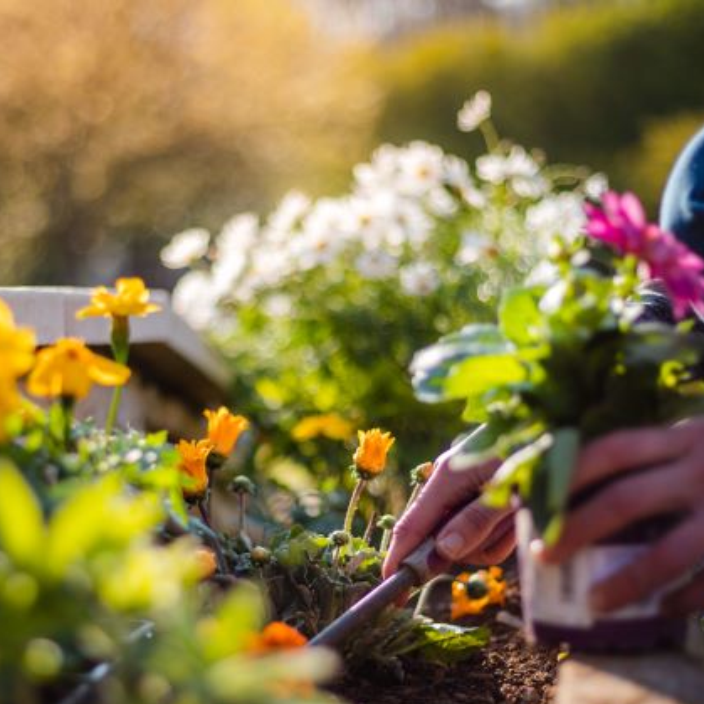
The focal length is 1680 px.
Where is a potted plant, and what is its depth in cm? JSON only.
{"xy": [577, 397], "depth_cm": 85.9}
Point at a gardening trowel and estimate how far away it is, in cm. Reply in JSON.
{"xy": [385, 593], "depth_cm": 101.2}
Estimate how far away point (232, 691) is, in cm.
66.8
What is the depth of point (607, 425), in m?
0.856
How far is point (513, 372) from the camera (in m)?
0.864
